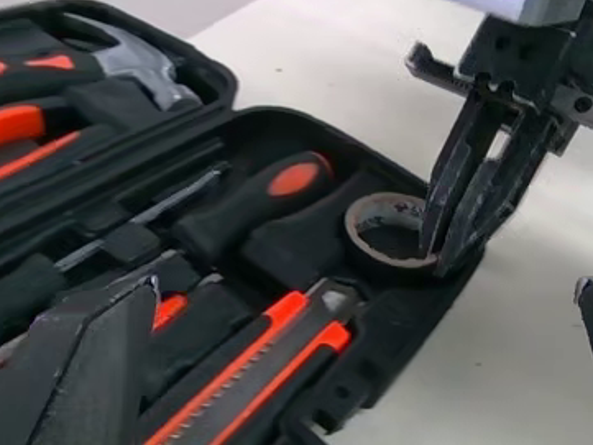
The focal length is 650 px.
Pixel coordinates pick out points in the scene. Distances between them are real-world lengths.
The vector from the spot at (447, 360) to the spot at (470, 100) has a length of 10 cm.
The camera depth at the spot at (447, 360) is 25 cm.
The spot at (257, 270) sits 25 cm from the camera.
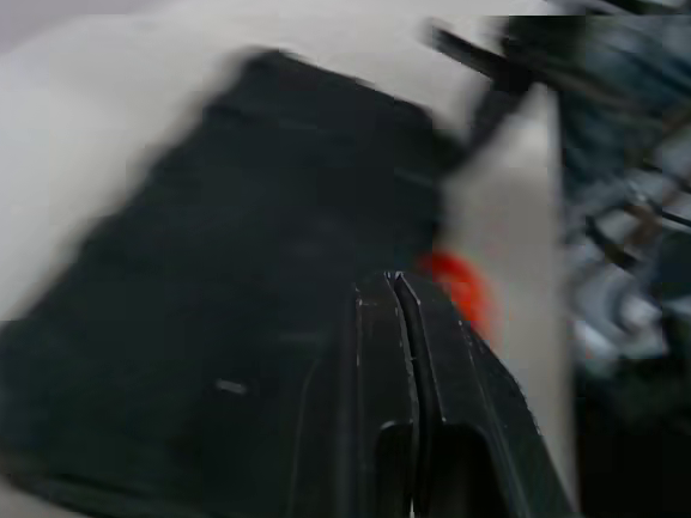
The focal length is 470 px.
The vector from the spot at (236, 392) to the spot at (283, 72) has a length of 23 cm.
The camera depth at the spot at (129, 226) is 20 cm.
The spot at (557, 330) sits 26 cm from the camera.
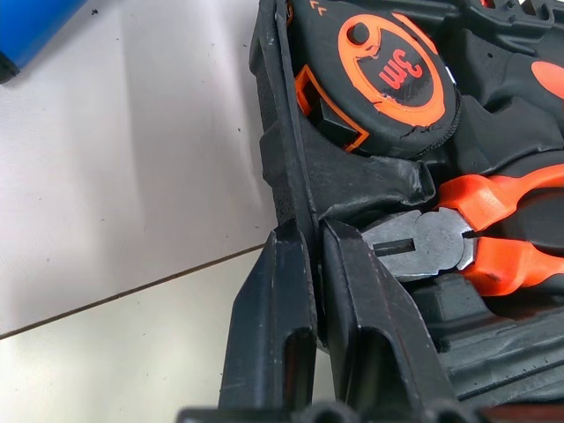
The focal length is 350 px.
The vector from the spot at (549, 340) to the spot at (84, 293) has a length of 14 cm.
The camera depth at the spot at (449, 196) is 11 cm.
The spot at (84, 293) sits 11 cm from the camera.
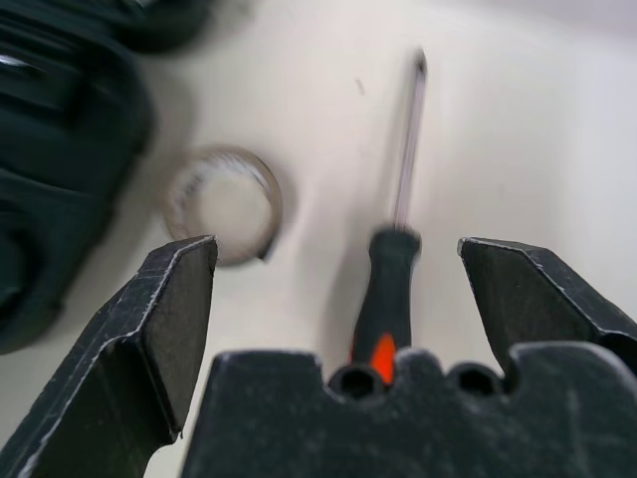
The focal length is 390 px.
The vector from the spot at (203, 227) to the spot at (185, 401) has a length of 10 cm.
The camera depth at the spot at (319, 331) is 16 cm.
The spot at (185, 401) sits 7 cm from the camera.
